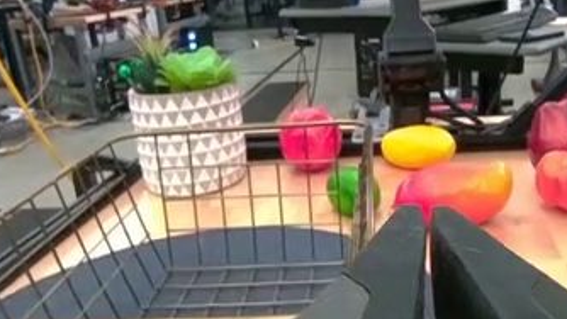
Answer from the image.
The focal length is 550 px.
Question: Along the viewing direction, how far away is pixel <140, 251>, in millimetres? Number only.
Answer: 556

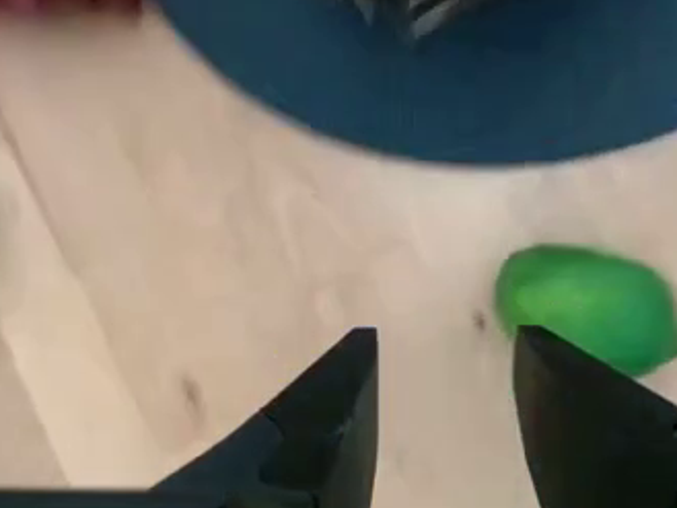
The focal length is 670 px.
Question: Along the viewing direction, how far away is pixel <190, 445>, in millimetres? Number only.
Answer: 296

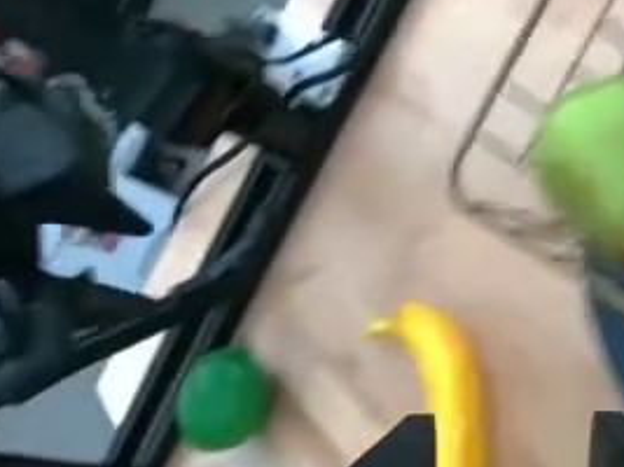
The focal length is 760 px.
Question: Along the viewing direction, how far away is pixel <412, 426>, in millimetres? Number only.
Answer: 95

